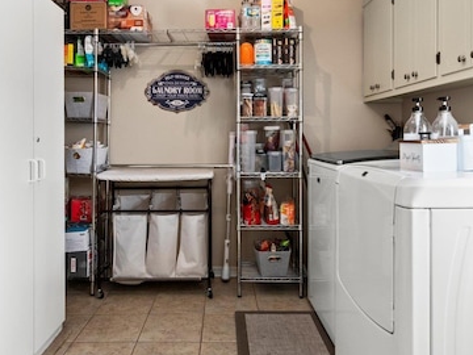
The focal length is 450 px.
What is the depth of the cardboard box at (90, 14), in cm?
326.8
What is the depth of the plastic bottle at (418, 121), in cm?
214.3
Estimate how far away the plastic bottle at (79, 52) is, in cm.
329.7
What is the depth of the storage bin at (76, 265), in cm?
322.3
